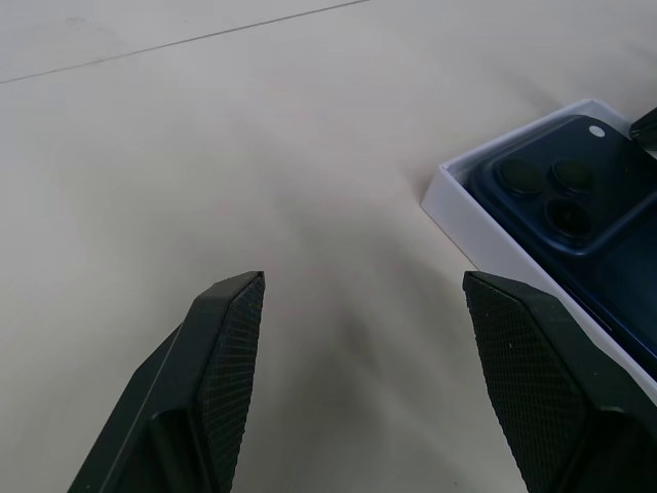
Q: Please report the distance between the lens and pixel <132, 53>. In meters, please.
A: 0.175 m
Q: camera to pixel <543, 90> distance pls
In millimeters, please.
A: 199 mm
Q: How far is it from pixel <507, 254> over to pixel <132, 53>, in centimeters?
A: 17.3 cm
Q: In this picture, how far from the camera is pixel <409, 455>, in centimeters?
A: 9.9 cm
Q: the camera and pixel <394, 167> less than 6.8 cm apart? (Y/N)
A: N
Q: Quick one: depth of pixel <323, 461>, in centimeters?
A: 9.5 cm
